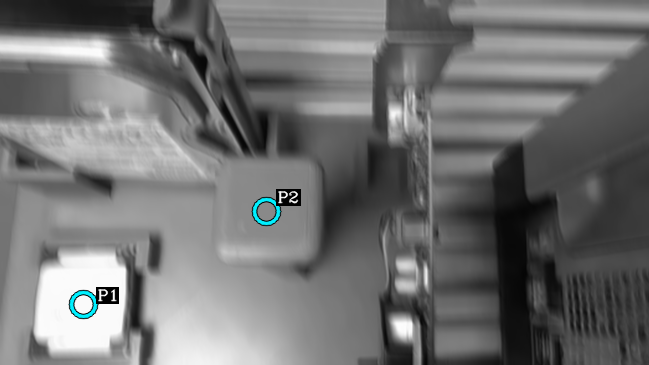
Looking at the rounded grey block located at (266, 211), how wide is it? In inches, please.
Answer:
1.1 inches
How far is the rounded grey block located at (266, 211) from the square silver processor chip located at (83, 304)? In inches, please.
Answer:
6.5 inches
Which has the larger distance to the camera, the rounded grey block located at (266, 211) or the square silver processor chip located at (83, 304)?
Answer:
the square silver processor chip
